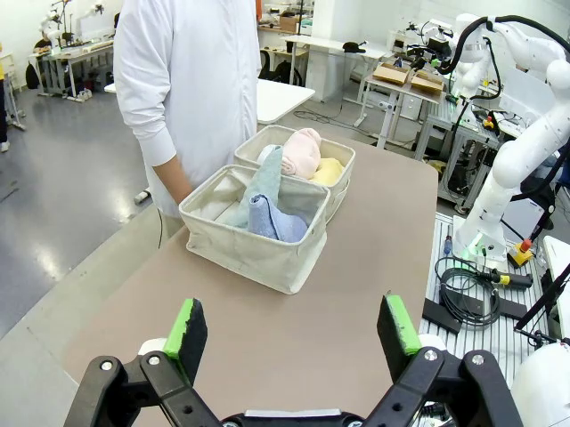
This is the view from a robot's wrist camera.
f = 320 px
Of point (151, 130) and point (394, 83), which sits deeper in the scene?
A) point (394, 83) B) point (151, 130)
A
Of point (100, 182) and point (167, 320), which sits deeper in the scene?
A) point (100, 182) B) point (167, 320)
A
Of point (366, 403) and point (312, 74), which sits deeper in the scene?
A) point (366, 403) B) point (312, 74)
B
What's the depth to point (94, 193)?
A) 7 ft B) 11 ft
A
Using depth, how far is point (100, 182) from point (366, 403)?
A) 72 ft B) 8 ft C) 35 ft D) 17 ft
B
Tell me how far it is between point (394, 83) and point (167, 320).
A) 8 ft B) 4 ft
A
